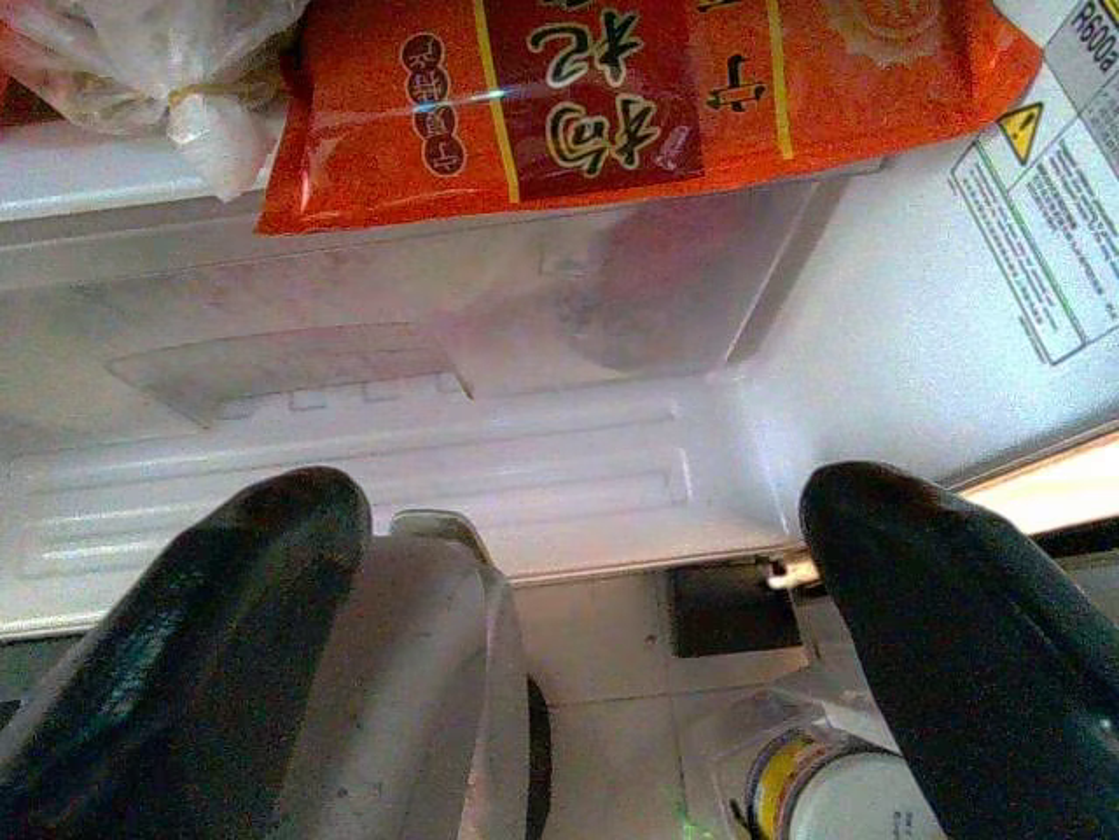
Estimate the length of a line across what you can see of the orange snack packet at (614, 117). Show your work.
Physical size ≈ 19.6 cm
Edges: (291, 117), (1000, 117)
Size in the image = 1000 − 291 = 709 px
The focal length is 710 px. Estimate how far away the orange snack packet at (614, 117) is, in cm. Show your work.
Distance = focal length × physical size / size in the image = 710 × 19.6 / 709 = 19.6 cm
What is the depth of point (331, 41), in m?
0.191
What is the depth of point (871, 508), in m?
0.086
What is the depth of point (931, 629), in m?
0.074
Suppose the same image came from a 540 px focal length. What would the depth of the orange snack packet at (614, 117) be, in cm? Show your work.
Distance = focal length × physical size / size in the image = 540 × 19.6 / 709 = 14.9 cm
